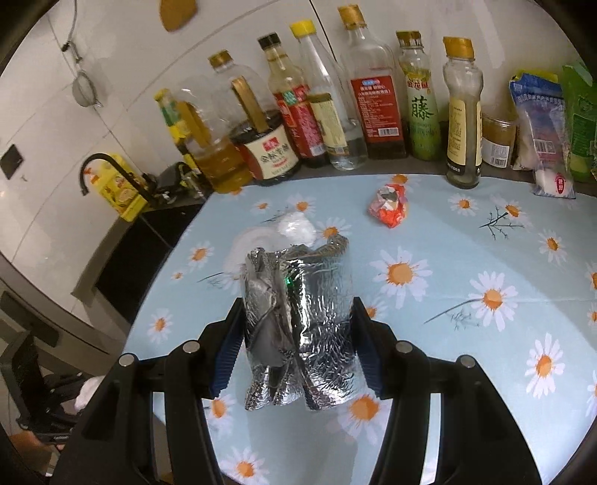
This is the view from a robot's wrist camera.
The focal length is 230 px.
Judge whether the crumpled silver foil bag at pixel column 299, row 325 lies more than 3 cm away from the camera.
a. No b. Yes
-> b.
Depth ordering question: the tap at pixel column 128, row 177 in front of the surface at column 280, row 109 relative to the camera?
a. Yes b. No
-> b.
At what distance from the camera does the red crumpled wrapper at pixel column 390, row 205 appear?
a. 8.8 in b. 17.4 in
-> a.
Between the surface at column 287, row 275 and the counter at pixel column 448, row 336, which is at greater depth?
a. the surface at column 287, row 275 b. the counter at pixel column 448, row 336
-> b.
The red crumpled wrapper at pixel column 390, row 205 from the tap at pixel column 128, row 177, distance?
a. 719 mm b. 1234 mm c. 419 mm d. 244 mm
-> a.
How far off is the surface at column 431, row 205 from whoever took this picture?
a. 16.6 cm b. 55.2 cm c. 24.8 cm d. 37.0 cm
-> c.
